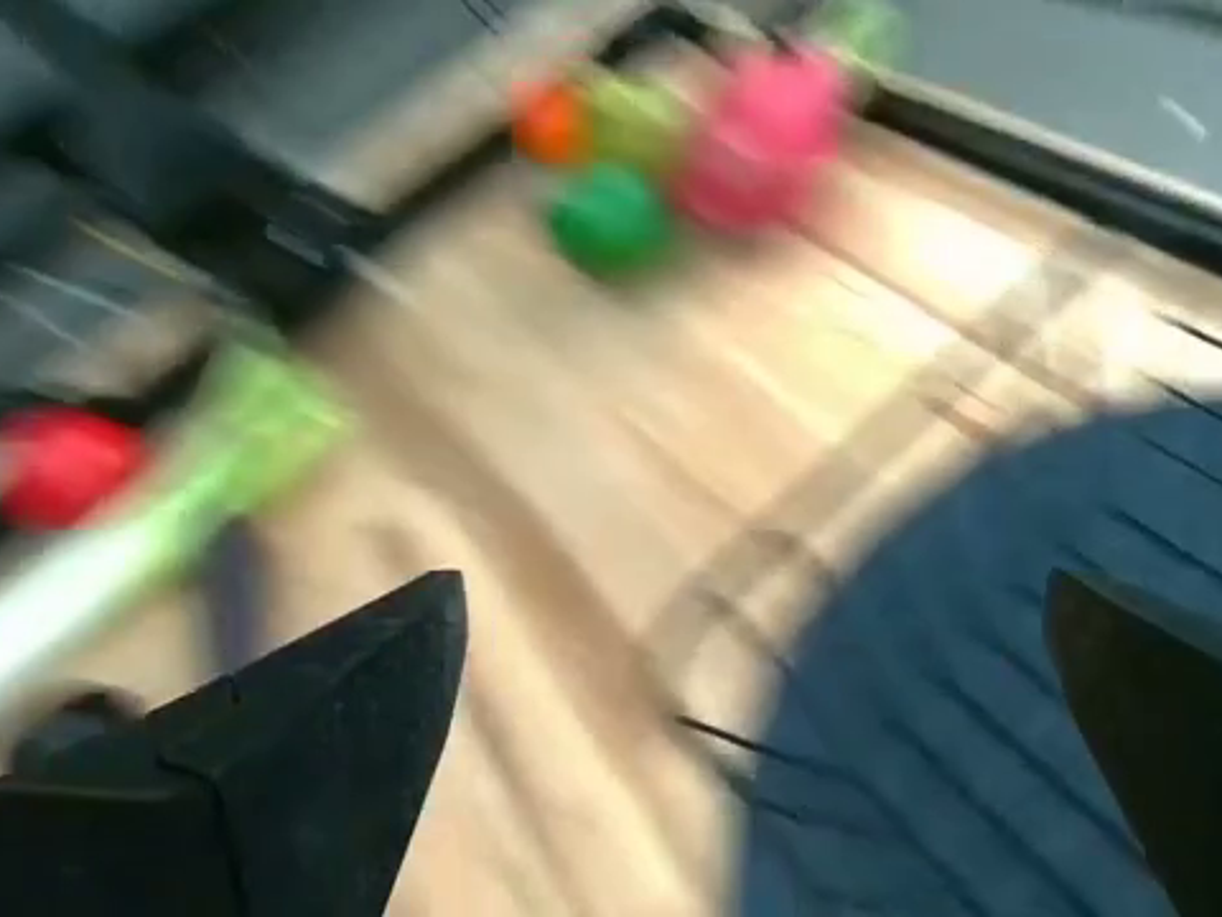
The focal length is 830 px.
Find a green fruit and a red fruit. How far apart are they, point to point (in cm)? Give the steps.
Green fruit: pixel (609, 215), depth: about 48.7 cm
Red fruit: pixel (72, 454), depth: about 51.8 cm
Offset in the image plane: about 37.3 cm
Depth offset = 51.8 - 48.7 = 3.1 cm
Total distance = sqrt(offset in the image plane^2 + depth offset^2) = sqrt(37.3^2 + 3.1^2) = 37.4 cm
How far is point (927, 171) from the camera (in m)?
0.494
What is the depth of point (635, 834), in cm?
33.6
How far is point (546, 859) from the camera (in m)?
0.342
